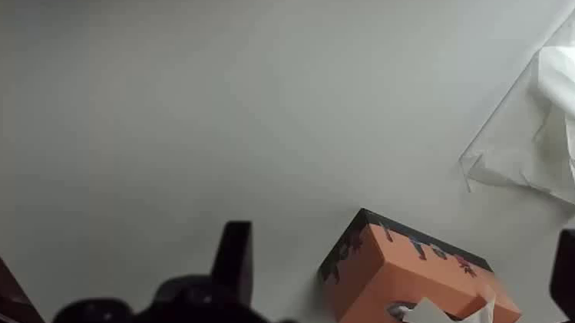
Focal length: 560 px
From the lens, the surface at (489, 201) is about 810 millimetres away.
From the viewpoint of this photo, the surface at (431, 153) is 754 millimetres away.
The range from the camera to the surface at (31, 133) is 668 millimetres.
